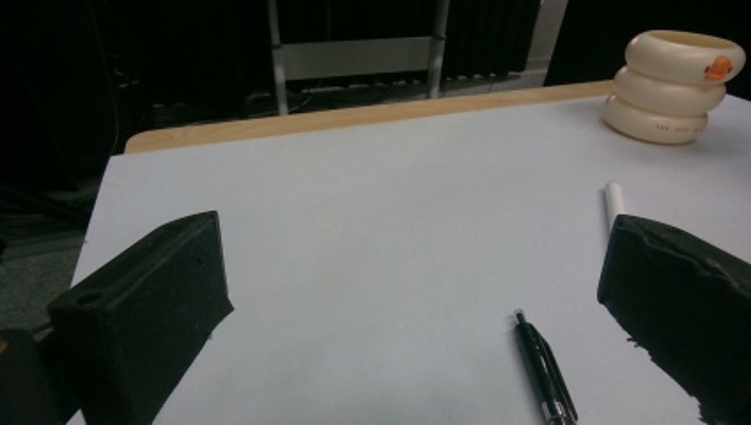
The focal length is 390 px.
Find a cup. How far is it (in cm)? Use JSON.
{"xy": [681, 64], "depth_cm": 37.0}
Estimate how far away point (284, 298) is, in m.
0.229
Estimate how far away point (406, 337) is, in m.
0.210
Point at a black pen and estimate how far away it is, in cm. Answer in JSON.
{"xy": [558, 408], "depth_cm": 17.2}
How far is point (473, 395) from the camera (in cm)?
18.4
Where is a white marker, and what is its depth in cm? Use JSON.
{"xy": [613, 193], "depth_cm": 31.7}
